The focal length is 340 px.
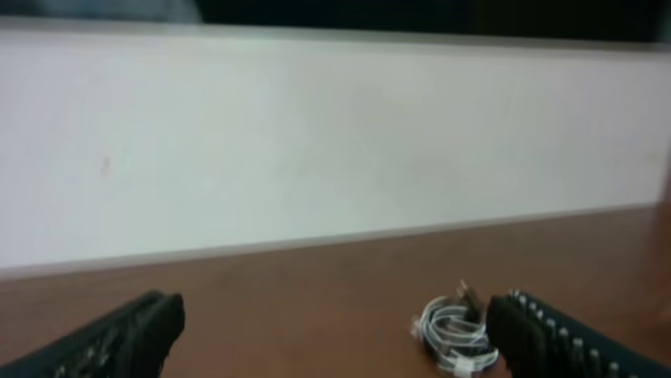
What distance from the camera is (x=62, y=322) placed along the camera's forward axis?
1.467 feet

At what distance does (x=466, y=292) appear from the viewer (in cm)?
52.8

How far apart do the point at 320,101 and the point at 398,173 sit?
21.0cm

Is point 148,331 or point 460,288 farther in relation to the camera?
point 460,288

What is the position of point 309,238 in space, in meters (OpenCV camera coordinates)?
(-0.054, 0.095, 0.657)

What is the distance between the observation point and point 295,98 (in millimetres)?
591

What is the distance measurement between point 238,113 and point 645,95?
93.4 centimetres

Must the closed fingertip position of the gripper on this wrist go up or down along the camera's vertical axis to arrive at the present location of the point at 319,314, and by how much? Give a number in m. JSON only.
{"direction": "down", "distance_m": 0.139}

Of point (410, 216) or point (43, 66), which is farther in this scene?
point (410, 216)

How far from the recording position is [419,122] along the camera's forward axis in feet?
2.178

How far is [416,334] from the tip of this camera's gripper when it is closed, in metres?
0.384

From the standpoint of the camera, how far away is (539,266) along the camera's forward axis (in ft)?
2.009

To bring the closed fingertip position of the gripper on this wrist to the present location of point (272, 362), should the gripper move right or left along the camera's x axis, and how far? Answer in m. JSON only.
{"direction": "left", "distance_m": 0.074}

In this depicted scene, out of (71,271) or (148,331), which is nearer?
(148,331)

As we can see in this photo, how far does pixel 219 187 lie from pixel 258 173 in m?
0.070

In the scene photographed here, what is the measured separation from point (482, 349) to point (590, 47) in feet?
2.400

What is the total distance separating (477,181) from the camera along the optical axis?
732 mm

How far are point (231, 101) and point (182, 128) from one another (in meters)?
0.090

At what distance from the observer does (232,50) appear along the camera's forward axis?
54.9 cm

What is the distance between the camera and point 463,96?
678 millimetres

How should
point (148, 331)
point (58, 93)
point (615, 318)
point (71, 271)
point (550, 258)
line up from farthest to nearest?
point (550, 258) > point (71, 271) > point (58, 93) > point (615, 318) > point (148, 331)

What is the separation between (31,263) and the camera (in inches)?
21.30

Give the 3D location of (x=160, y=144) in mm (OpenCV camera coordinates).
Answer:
(-287, -73, 551)

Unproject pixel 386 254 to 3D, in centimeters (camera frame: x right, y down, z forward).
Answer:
(9.2, 12.4, 65.0)

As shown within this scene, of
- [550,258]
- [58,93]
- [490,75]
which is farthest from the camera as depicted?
[490,75]

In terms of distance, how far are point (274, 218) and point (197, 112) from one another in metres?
0.224

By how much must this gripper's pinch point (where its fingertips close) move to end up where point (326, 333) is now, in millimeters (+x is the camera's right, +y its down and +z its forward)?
(-13, 150, 339)
